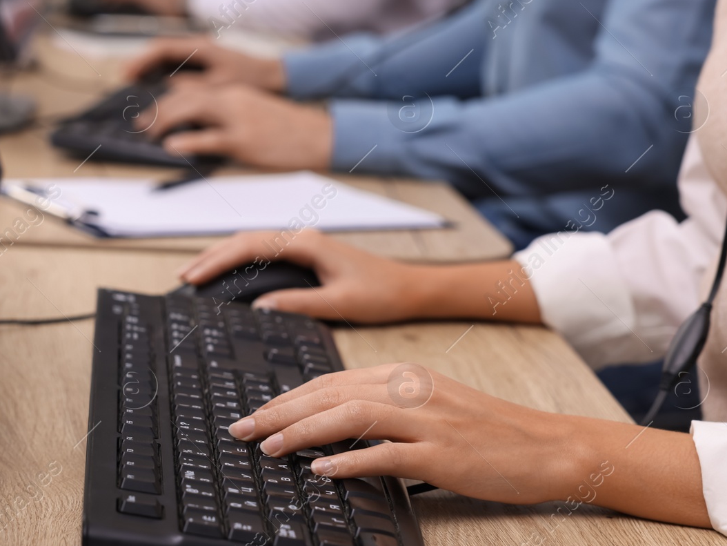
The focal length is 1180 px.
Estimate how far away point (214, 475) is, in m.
0.577
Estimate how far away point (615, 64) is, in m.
1.050
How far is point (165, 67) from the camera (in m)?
1.256
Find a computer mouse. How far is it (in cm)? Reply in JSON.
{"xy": [253, 282], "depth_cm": 78.2}
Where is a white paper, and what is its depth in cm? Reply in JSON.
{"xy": [231, 205], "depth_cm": 93.5}
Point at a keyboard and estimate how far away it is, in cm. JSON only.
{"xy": [222, 475], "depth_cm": 57.7}
